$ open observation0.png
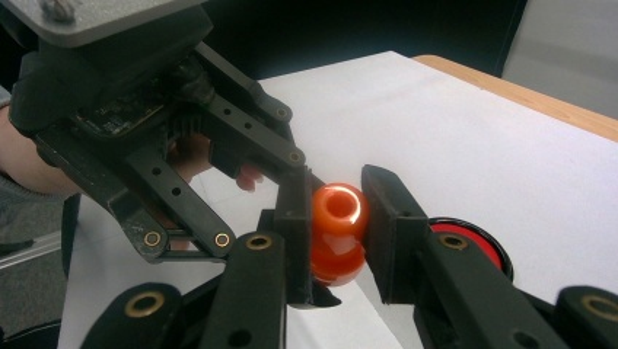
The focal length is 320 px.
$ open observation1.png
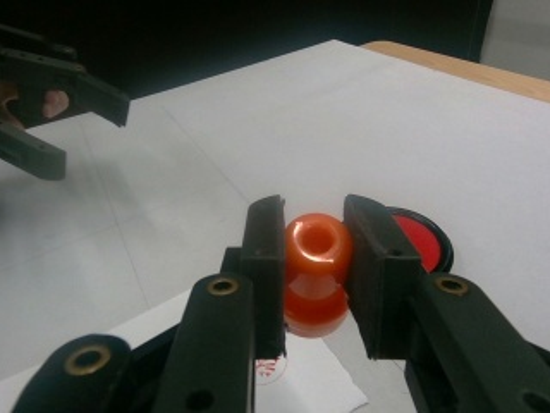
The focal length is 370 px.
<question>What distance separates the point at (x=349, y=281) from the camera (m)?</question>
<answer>The point at (x=349, y=281) has a depth from the camera of 0.089 meters.</answer>
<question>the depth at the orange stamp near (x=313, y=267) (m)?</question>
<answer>The distance from the camera to the orange stamp near (x=313, y=267) comes out to 0.087 meters.</answer>
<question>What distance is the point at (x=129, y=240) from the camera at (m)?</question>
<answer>The image puts the point at (x=129, y=240) at a depth of 0.268 meters.</answer>
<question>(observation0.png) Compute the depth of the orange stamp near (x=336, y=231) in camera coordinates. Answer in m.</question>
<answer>Measured from the camera, the orange stamp near (x=336, y=231) is 0.091 meters away.</answer>
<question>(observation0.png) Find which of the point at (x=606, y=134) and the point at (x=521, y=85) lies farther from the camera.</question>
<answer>Looking at the point at (x=606, y=134) and the point at (x=521, y=85), the one further back is the point at (x=521, y=85).</answer>
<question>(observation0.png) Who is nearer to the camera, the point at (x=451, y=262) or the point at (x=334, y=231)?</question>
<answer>The point at (x=451, y=262) and the point at (x=334, y=231) differ in depth, and the closer of them is the point at (x=451, y=262).</answer>
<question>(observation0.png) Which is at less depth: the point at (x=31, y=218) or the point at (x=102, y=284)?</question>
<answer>Of the point at (x=31, y=218) and the point at (x=102, y=284), nearest the camera position is the point at (x=102, y=284).</answer>
